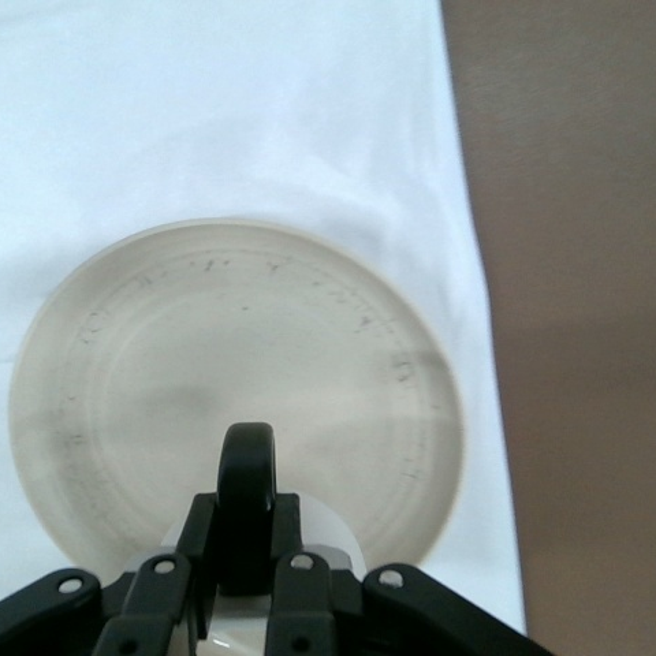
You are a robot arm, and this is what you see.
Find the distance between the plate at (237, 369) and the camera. 27.1 cm.
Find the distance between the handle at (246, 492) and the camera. 15.3 cm.
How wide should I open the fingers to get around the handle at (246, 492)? 1.6 cm.
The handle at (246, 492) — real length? 5.5 cm.
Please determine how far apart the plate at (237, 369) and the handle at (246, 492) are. 12.1 cm.
